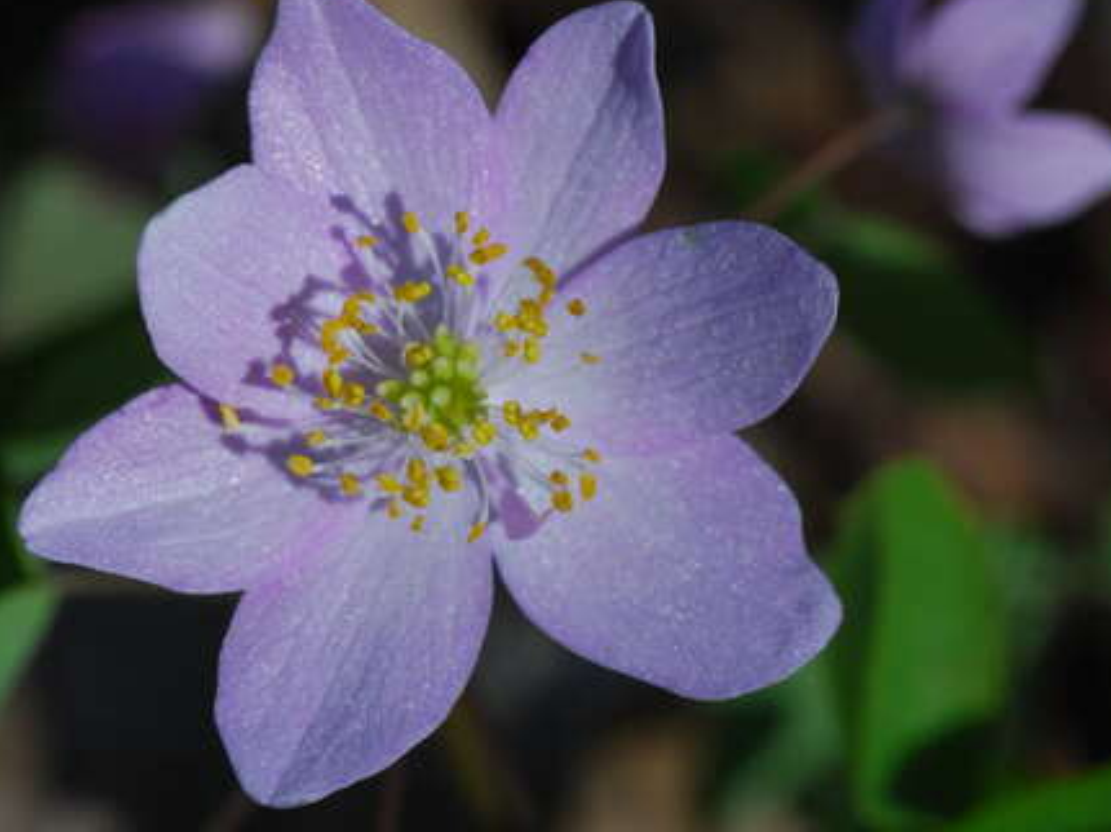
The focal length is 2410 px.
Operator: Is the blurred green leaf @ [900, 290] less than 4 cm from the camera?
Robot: no
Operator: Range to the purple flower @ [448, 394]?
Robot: About 6.4 cm from the camera.
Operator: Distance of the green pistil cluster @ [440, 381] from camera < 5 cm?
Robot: no
